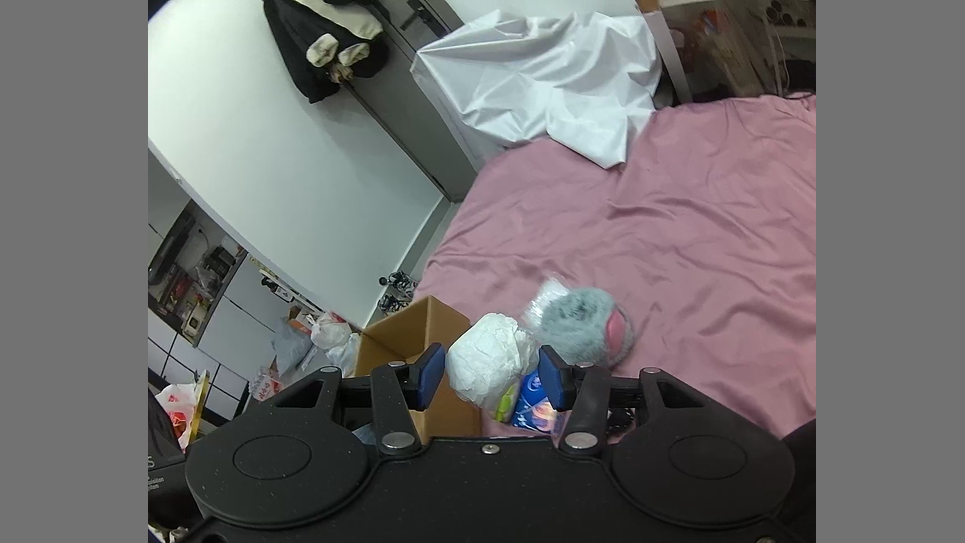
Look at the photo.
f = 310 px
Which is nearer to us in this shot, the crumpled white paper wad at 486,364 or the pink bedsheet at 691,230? the crumpled white paper wad
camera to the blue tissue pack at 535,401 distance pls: 11.6 in
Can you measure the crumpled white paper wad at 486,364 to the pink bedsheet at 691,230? 12.2 in
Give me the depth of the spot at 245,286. 71.3 in
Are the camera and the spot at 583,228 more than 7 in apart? yes
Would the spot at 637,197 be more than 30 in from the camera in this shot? no
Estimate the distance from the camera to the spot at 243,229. 38.6 in
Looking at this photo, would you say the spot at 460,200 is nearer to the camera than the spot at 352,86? no
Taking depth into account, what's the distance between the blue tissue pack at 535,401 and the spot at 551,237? 9.6 in
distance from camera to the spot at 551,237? 17.7 in
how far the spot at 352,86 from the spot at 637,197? 60.3 in
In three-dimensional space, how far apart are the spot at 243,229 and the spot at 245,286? 47.0 in
